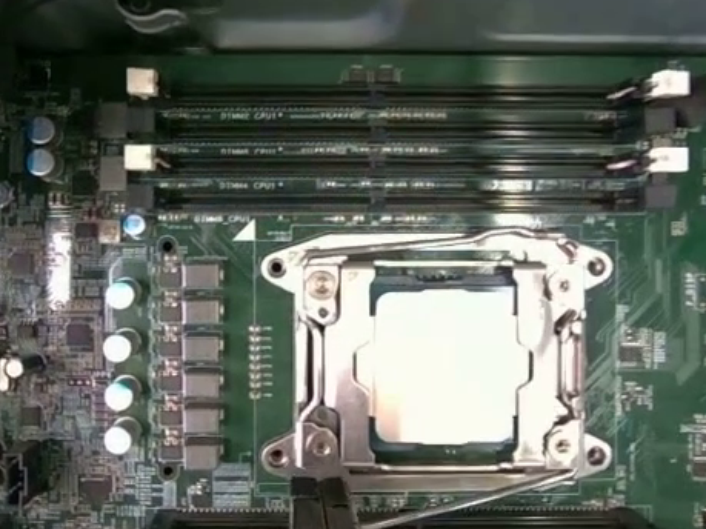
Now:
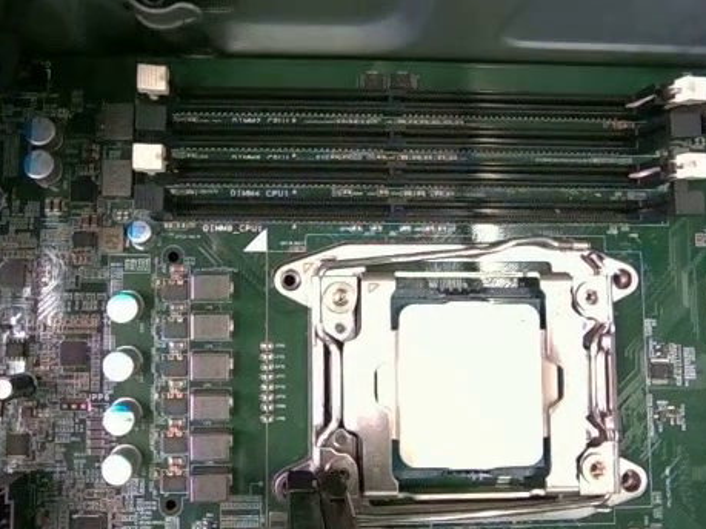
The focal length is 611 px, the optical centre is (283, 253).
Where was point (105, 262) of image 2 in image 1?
[104, 251]
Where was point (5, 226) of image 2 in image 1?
[13, 218]
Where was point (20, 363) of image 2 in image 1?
[31, 343]
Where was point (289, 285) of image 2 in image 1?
[276, 272]
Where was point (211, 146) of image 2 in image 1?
[201, 142]
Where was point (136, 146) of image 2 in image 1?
[127, 147]
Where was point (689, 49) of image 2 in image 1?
[677, 39]
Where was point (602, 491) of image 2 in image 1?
[567, 465]
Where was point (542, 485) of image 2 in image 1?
[509, 459]
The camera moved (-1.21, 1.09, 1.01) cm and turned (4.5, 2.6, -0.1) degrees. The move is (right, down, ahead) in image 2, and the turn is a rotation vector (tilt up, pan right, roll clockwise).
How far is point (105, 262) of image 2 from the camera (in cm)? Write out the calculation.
In image 1: (104, 251)
Lens distortion: small
Corrected for the turn = (104, 251) rotated by (-4.5, -2.6, 0.1) degrees = (73, 299)
Parallax in y = 299 - 262 = 37 px
Pixels from centre = 299 - 253 = 46 px
Depth = (focal length * move down - pixels from centre * move ahead) / parallax = (611 * 1.09 - 46 * 1.01) / 37 = (665.99 - 46.46) / 37 = 619.53 / 37 = 16.7 cm
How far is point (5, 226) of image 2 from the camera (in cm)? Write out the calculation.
In image 1: (13, 218)
Lens distortion: small
Corrected for the turn = (13, 218) rotated by (-4.5, -2.6, 0.1) degrees = (-20, 265)
Parallax in y = 265 - 226 = 39 px
Pixels from centre = 265 - 253 = 12 px
Depth = (focal length * move down - pixels from centre * move ahead) / parallax = (611 * 1.09 - 12 * 1.01) / 39 = (665.99 - 12.12) / 39 = 653.87 / 39 = 16.8 cm
